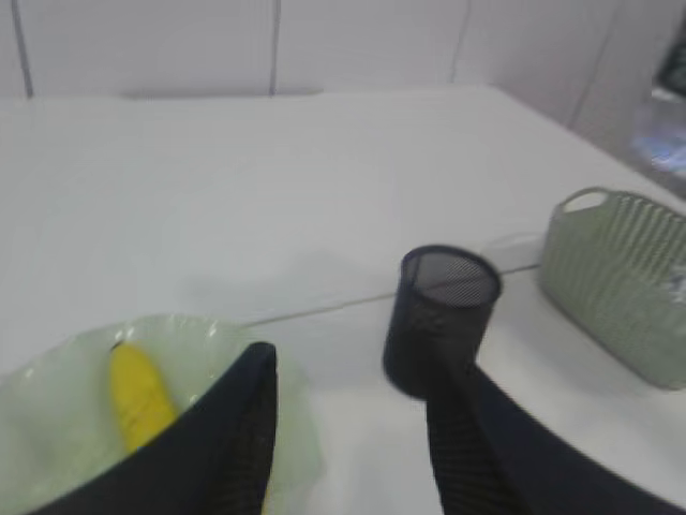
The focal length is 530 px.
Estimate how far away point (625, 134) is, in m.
1.43
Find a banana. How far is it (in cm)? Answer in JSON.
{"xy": [144, 407], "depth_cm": 35.9}
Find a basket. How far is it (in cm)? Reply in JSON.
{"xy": [613, 267], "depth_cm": 48.1}
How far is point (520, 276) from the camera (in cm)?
60.3
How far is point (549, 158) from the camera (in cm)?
89.7
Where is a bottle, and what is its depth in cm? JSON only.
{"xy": [660, 123], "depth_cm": 22.6}
